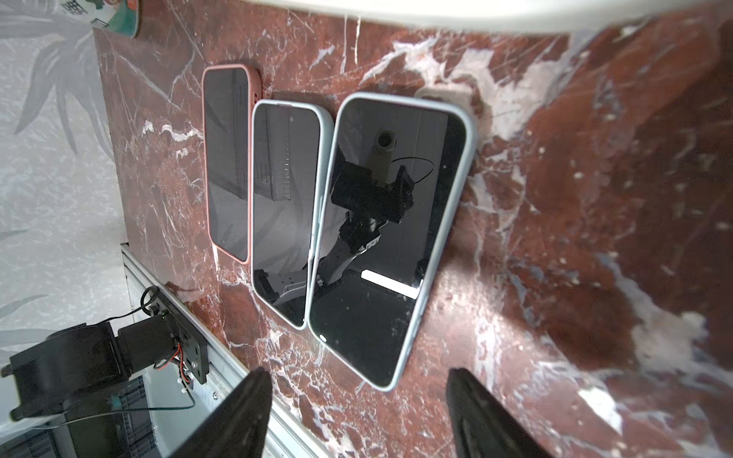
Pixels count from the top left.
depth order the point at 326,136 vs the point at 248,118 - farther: point at 248,118
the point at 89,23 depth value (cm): 29
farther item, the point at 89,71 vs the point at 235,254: point at 89,71
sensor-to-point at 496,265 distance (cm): 11
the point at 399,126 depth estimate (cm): 12
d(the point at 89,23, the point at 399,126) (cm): 41
